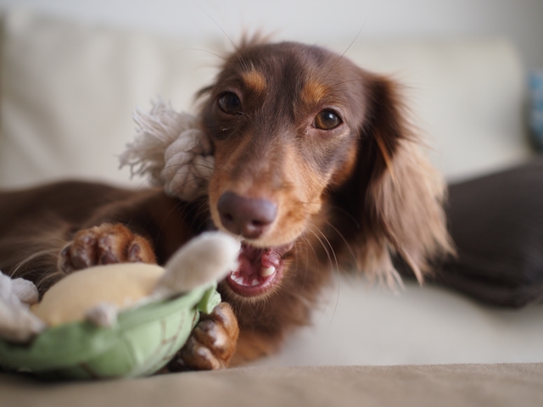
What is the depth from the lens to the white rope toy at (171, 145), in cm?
32.6
